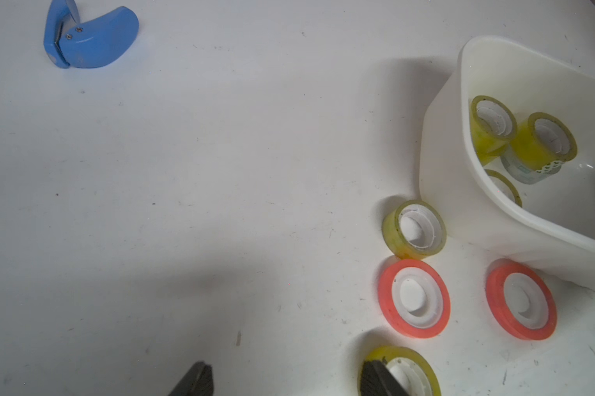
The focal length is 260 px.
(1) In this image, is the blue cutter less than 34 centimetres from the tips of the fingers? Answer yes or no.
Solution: Yes.
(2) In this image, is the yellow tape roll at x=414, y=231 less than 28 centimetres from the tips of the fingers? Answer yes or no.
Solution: Yes.
